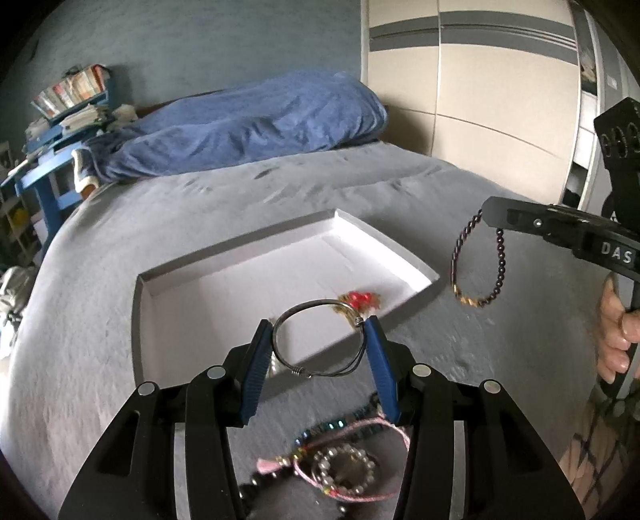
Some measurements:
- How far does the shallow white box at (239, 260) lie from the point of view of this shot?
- The z-distance from the camera to the shallow white box at (239, 260) is 30.7cm.
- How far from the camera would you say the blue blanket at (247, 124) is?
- The camera is separated from the blue blanket at (247, 124) by 84.4cm.
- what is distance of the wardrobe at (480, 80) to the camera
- The depth at the wardrobe at (480, 80) is 82.4cm.
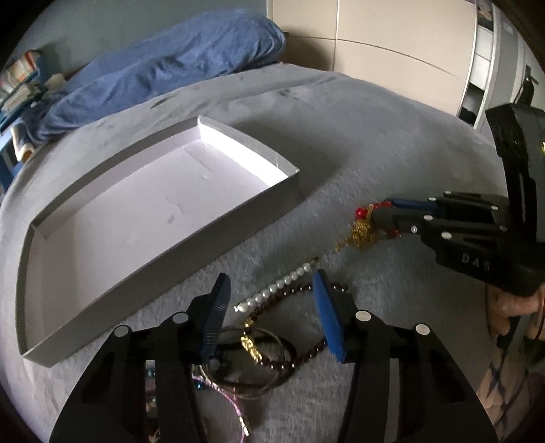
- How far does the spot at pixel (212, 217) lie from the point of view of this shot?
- The z-distance from the camera to the spot at pixel (212, 217) is 17.3cm.
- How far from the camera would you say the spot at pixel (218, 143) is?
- The camera is separated from the spot at pixel (218, 143) by 24.2cm.
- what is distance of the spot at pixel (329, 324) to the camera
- The depth at the spot at pixel (329, 324) is 8.0cm.
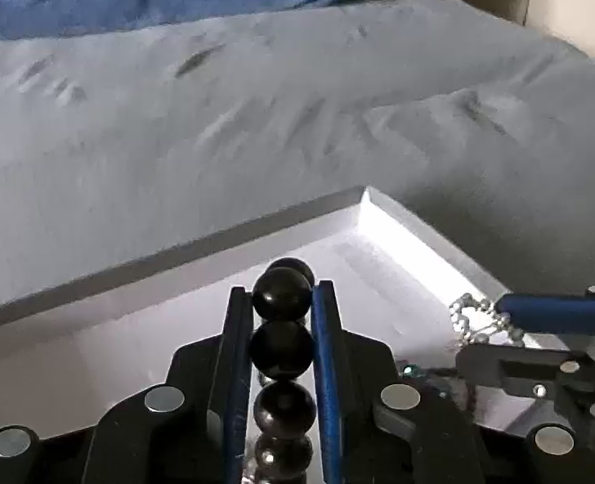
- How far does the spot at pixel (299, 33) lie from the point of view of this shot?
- The z-distance from the camera to the spot at pixel (299, 33) is 74.1cm.
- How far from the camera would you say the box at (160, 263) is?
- The camera is separated from the box at (160, 263) by 28.9cm.
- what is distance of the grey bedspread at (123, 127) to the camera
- The depth at the grey bedspread at (123, 127) is 47.9cm.
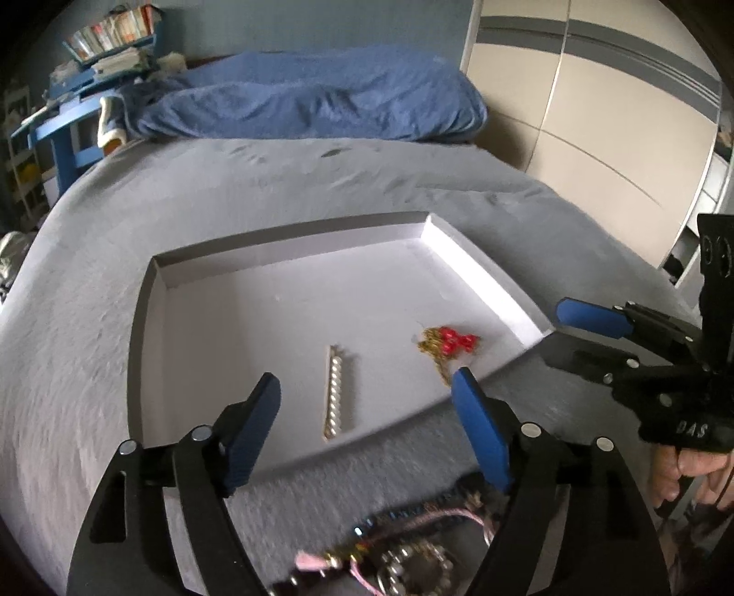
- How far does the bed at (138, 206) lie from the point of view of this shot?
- The z-distance from the camera to the bed at (138, 206) is 31.9cm.
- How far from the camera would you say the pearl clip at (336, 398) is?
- The camera is separated from the pearl clip at (336, 398) by 16.6cm.
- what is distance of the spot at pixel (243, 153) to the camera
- The depth at the spot at pixel (243, 153) is 52.3cm.
